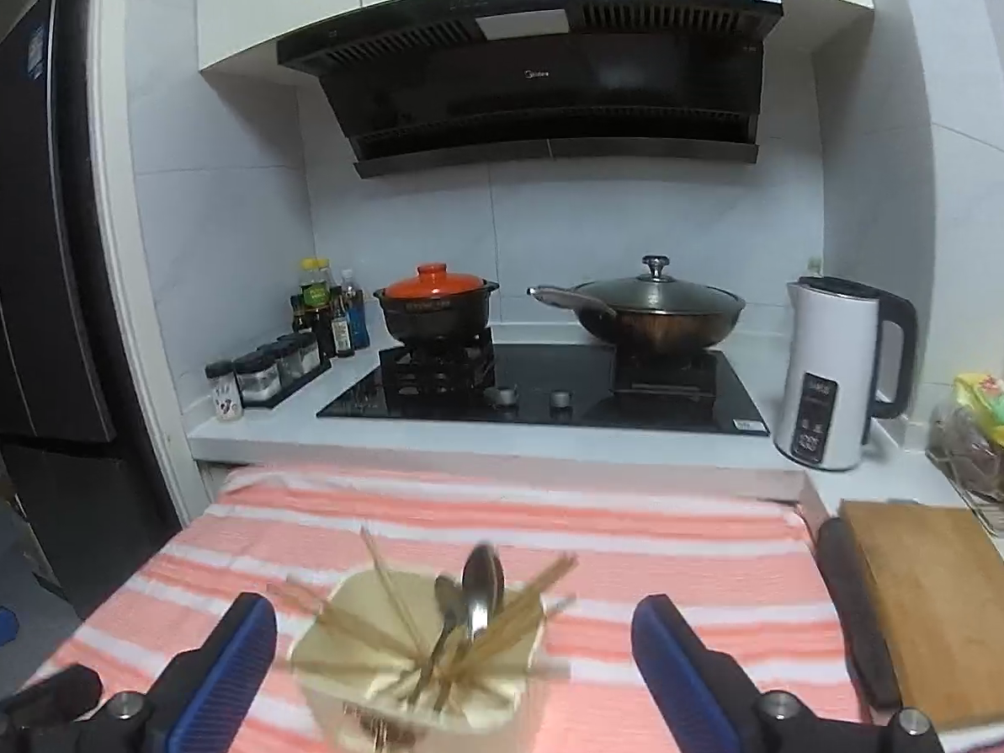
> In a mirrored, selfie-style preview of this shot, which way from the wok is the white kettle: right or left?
Left.
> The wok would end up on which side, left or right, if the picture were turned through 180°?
Left.
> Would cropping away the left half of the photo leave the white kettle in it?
Yes.
